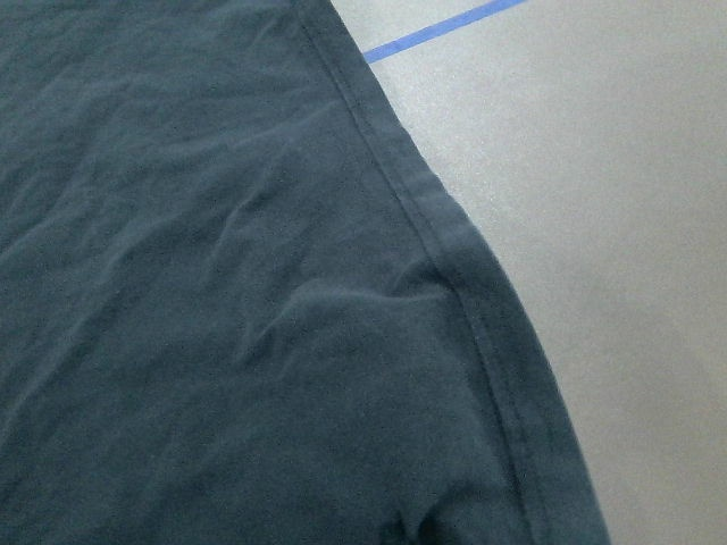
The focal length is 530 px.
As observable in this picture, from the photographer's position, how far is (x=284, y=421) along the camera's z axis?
233 mm

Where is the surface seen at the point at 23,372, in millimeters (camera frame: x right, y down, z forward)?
(-173, 52, 266)

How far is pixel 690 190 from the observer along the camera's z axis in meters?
0.253

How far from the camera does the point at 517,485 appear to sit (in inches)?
7.96

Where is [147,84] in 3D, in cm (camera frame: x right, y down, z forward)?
(-13.9, -11.9, 33.5)

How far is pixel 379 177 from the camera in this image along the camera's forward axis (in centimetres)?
28.0

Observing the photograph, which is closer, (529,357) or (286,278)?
(529,357)

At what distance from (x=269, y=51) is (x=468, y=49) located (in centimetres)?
12.4

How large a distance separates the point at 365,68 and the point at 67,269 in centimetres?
20.4

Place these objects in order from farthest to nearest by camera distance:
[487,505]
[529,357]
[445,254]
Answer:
[445,254]
[529,357]
[487,505]

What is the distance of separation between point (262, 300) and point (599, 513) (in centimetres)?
17.0

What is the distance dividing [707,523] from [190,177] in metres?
0.291

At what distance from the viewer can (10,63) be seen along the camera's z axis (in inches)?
14.80

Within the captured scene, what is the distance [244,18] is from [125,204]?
15.1cm

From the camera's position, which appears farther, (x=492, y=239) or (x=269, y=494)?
(x=492, y=239)

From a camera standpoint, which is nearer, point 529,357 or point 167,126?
point 529,357

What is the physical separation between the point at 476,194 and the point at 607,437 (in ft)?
0.421

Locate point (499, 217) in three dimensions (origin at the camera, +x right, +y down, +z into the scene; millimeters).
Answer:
(67, -27, 263)

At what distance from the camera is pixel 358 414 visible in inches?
9.01

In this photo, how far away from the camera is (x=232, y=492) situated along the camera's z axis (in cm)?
22.0

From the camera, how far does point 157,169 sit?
0.305 m

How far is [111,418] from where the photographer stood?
0.803ft

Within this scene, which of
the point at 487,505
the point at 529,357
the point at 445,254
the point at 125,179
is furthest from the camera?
the point at 125,179
